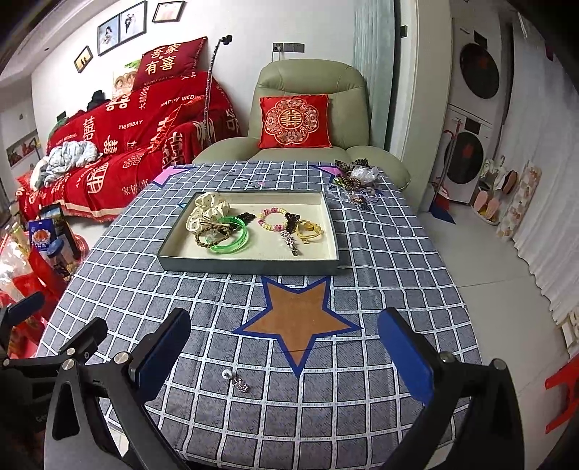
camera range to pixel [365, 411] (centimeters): 19
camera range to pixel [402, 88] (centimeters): 96
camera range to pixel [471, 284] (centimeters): 98
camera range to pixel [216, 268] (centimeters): 33
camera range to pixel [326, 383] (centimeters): 22
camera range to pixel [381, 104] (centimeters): 111
